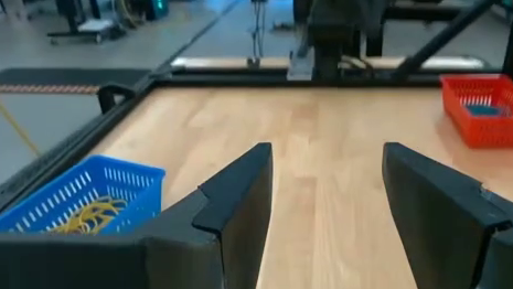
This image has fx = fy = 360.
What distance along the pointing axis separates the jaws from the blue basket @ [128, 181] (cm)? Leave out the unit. 26.4
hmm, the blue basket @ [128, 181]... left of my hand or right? left
